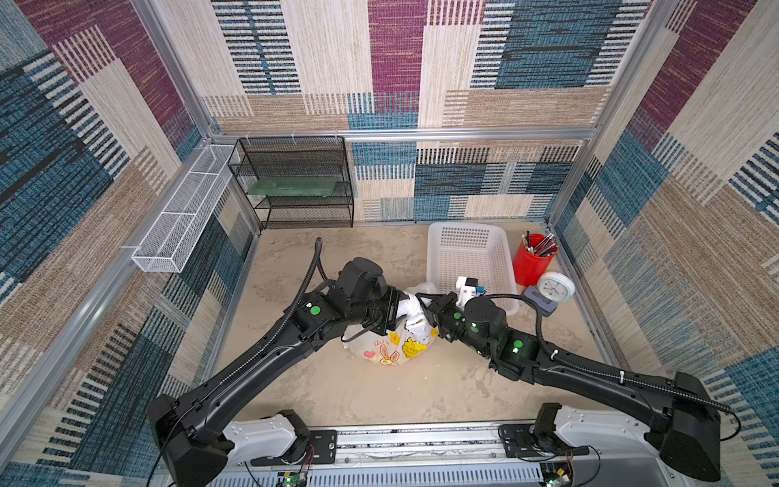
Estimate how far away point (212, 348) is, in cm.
96.3
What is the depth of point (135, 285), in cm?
68.4
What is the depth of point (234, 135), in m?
0.94
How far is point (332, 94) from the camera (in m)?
0.88
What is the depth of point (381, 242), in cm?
118.4
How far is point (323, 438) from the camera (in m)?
0.76
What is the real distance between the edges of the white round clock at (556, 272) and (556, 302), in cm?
10.6
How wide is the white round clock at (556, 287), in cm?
10.7
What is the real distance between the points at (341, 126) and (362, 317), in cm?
65.3
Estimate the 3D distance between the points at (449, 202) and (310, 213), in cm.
55.1
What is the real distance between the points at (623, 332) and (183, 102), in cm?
141.1
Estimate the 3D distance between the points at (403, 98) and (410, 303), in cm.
59.7
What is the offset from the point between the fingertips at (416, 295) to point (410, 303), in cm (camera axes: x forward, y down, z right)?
-5.0, 1.2, -1.7
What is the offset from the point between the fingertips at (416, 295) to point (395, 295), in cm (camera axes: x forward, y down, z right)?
-10.5, -1.4, -5.0
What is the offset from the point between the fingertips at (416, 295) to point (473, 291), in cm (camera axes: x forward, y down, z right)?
-3.5, -1.3, 12.7
